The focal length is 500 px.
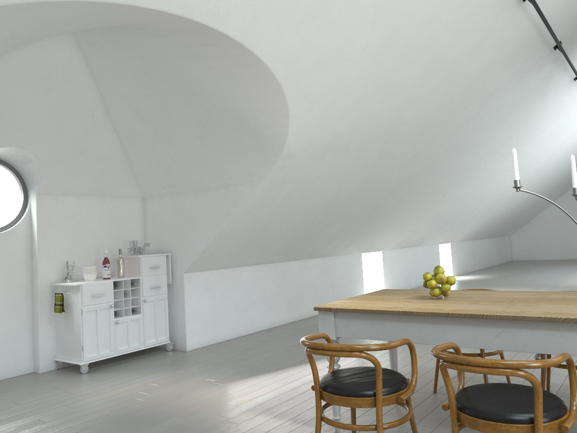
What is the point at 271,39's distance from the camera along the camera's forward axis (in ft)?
12.0

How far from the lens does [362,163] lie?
6243 mm

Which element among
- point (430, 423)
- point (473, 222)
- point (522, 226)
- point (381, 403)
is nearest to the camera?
point (381, 403)

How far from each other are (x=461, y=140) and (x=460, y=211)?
394 cm

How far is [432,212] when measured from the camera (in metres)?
9.94

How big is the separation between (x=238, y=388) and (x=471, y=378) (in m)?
1.96

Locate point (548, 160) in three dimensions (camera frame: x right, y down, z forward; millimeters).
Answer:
(6268, -977, 12040)

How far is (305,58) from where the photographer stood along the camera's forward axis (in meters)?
4.05

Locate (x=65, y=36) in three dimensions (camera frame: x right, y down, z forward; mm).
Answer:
(-1932, -1427, 4318)

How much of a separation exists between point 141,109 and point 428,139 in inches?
152

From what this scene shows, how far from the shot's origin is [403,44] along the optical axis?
4.66 metres

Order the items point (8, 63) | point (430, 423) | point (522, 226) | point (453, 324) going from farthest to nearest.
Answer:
1. point (522, 226)
2. point (8, 63)
3. point (430, 423)
4. point (453, 324)

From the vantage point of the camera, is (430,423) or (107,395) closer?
(430,423)

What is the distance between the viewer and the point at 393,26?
436 centimetres

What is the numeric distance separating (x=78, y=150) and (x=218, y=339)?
2824 millimetres

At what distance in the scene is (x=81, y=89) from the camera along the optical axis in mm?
4781

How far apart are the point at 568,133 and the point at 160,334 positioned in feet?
31.8

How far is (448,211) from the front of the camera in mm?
10561

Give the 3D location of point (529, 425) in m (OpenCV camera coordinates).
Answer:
(0.96, 0.89, 1.98)

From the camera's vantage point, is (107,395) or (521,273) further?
(521,273)

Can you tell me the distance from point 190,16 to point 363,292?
717cm

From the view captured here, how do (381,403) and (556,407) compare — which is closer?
(556,407)

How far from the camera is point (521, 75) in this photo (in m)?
6.84
